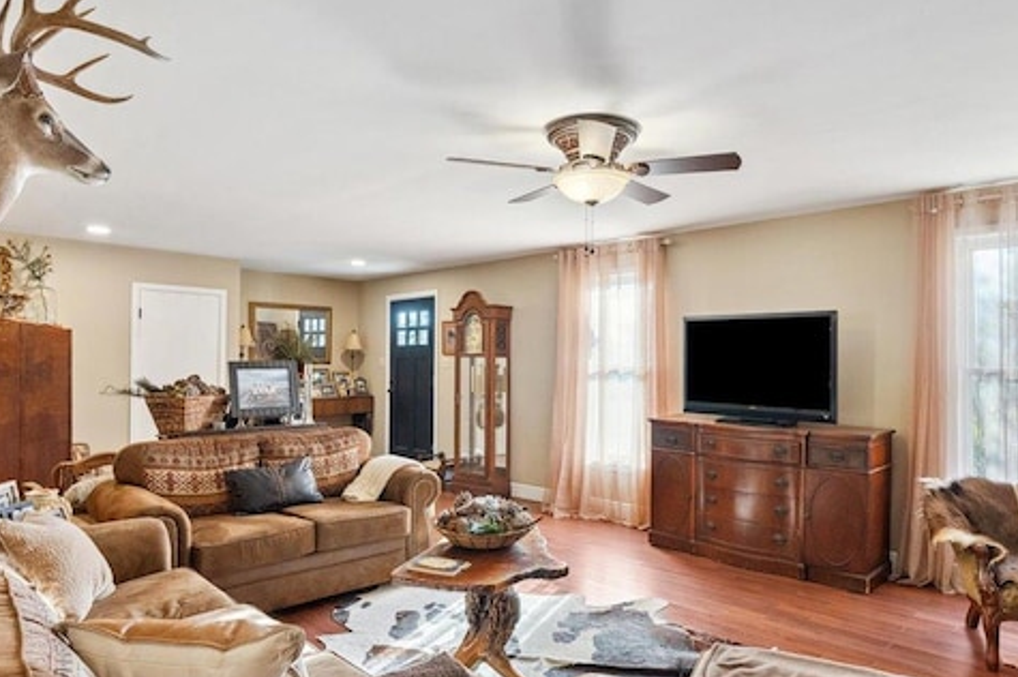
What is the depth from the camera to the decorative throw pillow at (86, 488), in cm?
362.9
